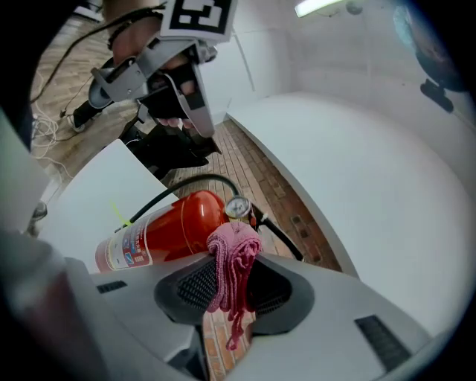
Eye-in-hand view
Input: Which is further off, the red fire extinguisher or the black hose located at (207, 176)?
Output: I think the black hose.
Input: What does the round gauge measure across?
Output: About 0.036 m across.
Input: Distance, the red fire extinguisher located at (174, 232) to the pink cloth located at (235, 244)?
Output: Looks like 0.094 m.
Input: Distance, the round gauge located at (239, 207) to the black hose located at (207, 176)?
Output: 0.127 m
